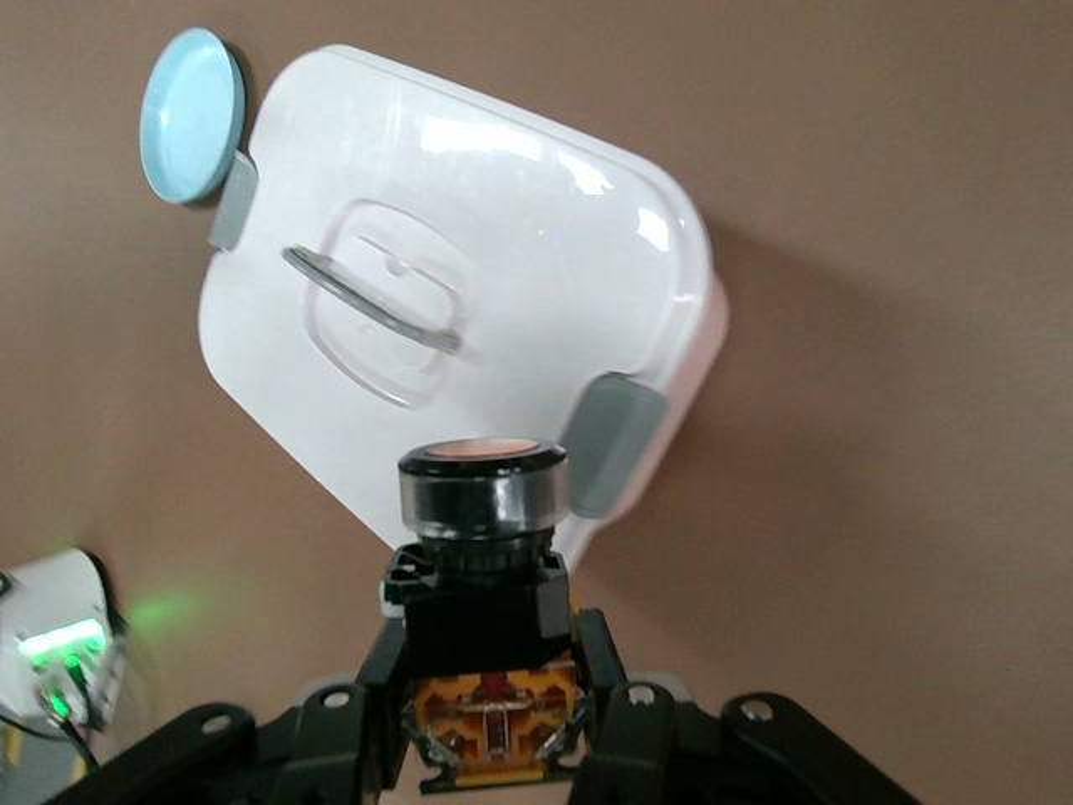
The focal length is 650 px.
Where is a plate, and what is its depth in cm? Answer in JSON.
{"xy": [195, 93], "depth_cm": 71.1}
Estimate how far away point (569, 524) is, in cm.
30.1
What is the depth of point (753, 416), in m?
0.406
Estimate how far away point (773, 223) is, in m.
0.400
